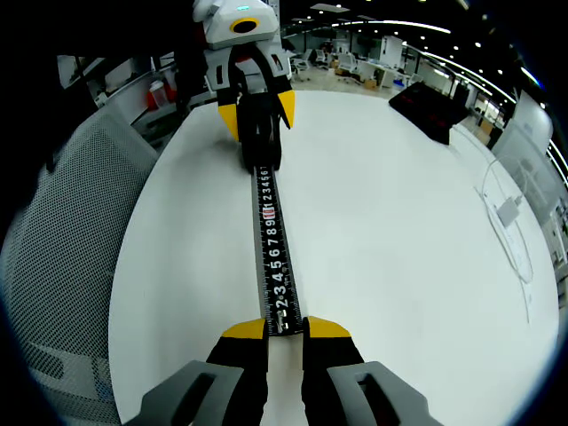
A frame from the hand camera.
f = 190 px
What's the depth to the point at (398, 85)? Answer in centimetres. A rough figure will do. 261 cm or so.
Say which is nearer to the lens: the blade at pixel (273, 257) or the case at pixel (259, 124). The closer one is the blade.
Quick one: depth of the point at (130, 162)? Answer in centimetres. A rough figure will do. Its depth is about 22 cm.
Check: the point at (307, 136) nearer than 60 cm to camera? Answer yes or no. yes
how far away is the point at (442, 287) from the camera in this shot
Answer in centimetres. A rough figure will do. I'd estimate 13 cm.
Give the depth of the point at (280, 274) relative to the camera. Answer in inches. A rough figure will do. The point at (280, 274) sits about 5 in away.
